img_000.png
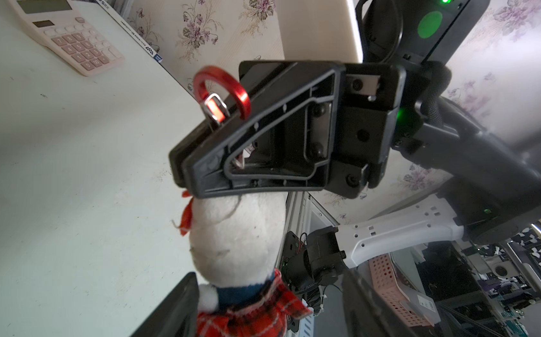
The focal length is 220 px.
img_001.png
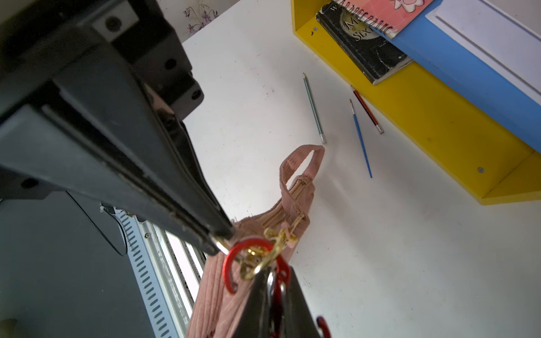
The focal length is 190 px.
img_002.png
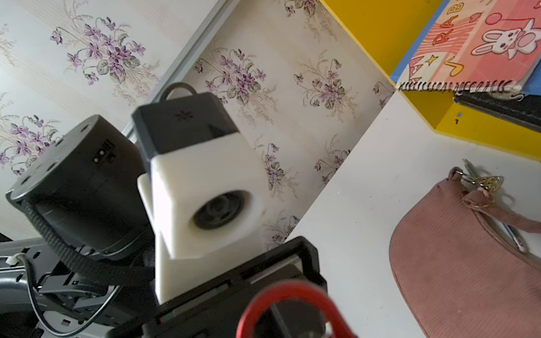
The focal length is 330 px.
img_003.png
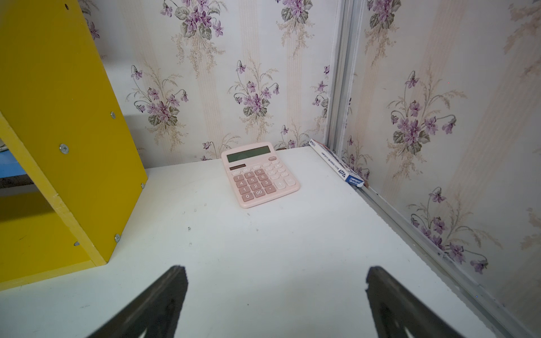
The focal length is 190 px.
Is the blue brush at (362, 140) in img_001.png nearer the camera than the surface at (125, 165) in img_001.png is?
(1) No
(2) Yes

1

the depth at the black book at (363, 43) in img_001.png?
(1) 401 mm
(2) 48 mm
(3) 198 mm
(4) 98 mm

1

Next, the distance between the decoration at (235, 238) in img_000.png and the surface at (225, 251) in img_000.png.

6 mm

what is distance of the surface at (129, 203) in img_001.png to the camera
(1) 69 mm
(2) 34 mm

1

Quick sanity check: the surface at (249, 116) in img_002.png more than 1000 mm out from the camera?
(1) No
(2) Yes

1

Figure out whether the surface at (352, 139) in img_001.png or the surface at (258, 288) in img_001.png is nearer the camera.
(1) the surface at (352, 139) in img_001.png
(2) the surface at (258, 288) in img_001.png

2

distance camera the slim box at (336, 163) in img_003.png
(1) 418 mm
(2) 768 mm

1

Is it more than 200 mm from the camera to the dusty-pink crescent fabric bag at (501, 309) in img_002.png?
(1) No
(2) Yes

2

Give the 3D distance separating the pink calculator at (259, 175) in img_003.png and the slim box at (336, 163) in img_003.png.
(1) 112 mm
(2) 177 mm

2

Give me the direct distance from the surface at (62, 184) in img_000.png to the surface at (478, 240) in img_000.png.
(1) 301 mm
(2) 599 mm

2

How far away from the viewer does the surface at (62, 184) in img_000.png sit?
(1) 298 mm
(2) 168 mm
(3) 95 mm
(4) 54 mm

1

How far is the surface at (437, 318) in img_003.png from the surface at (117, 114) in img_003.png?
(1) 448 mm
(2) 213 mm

1

